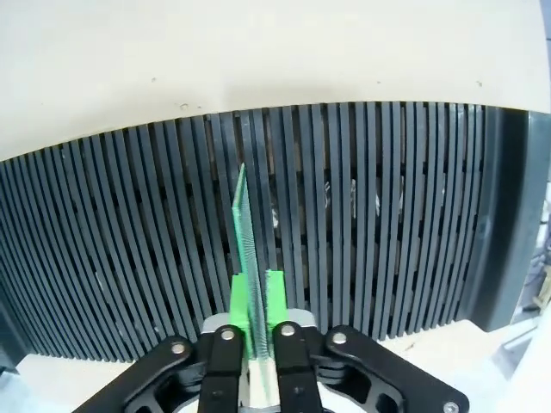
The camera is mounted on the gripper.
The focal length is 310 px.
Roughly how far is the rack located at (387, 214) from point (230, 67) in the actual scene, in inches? 5.1 inches
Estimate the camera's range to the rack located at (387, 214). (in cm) 18.5 centimetres
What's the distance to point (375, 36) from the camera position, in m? 0.165 metres
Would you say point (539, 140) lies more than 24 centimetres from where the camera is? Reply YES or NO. NO
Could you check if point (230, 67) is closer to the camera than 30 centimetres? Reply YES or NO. YES
